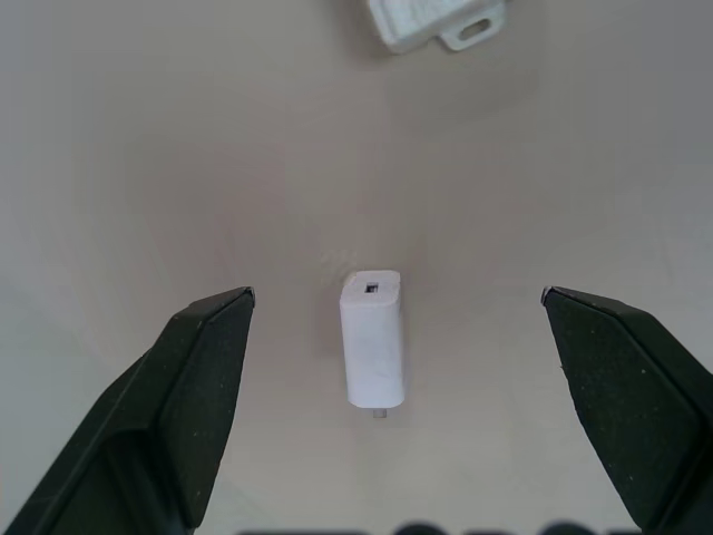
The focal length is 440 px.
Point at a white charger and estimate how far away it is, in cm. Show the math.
Pixel: (370, 303)
Edge pixels: (344, 345), (403, 342)
Size in pixels = sqrt((403 - 344)^2 + (345 - 342)^2) = 59 px
True size ≈ 2.3 cm
Distance = focal length * true size / size in pixels = 440 * 2.3 / 59 = 17.2 cm
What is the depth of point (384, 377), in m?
0.173
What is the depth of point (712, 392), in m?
0.061
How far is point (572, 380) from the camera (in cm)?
9.3
